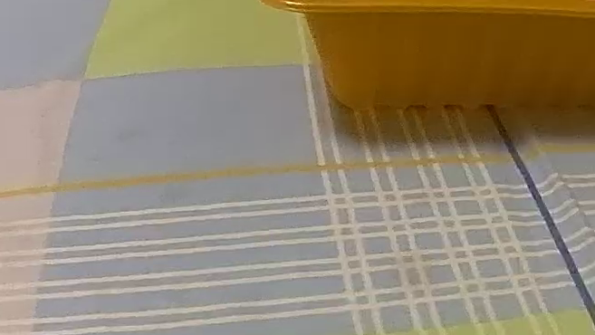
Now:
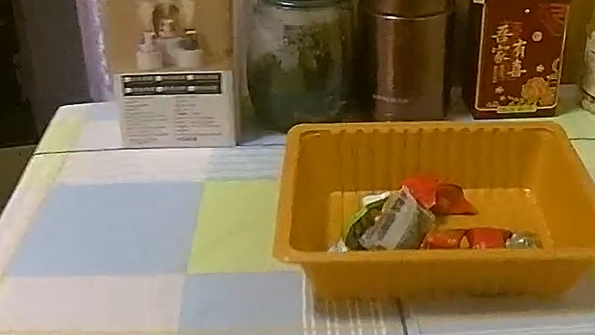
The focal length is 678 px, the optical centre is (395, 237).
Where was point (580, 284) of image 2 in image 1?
out of view
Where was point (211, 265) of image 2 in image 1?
[131, 62]
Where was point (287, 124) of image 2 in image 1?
out of view
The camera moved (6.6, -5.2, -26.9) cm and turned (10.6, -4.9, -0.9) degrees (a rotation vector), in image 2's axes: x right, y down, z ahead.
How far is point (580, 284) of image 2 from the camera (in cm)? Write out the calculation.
Match in image 1: out of view, so can't triangulate
Depth ≈ 57.4 cm
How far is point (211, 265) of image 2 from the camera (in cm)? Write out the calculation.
Match in image 1: (131, 62)
Lens distortion: too large to triangulate
Depth ≈ 57.4 cm
